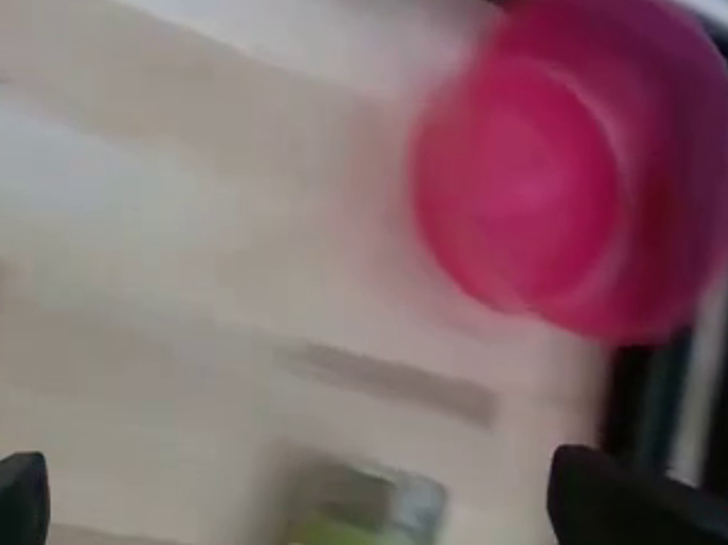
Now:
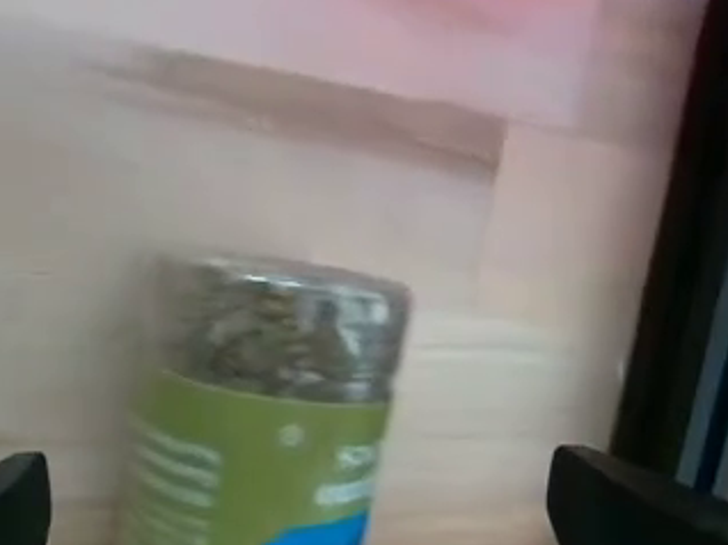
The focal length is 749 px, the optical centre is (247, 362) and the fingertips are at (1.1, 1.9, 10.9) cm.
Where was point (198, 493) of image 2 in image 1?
out of view
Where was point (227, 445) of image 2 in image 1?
out of view
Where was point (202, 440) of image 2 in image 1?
out of view
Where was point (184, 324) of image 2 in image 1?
[335, 494]
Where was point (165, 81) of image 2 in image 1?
[315, 360]
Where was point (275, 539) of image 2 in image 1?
out of view
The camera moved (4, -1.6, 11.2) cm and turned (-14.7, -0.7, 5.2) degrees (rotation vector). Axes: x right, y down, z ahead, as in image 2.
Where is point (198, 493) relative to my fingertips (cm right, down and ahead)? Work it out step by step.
Match in image 1: out of view, so can't triangulate
Depth: about 12.0 cm
Right of the camera = (x - centre x) * depth / focal length = (198 - 247) * 12.0 / 749 = -0.8 cm
Down from the camera = (y - centre y) * depth / focal length = (493 - 362) * 12.0 / 749 = 2.1 cm
From the fingertips = (right, down, depth) - fingertips = (-0.8, 2.1, 12.0) - (1.1, 1.9, 10.9) = (-1.9, 0.2, 1.1) cm
Between the fingers? maybe
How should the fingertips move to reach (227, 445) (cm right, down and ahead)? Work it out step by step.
Match in image 1: out of view, so can't triangulate
Depth: about 11.8 cm
Right of the camera = (x - centre x) * depth / focal length = (227 - 247) * 11.8 / 749 = -0.3 cm
Down from the camera = (y - centre y) * depth / focal length = (445 - 362) * 11.8 / 749 = 1.3 cm
From the fingertips = (right, down, depth) - fingertips = (-0.3, 1.3, 11.8) - (1.1, 1.9, 10.9) = (-1.4, -0.6, 0.9) cm
Between the fingers? maybe
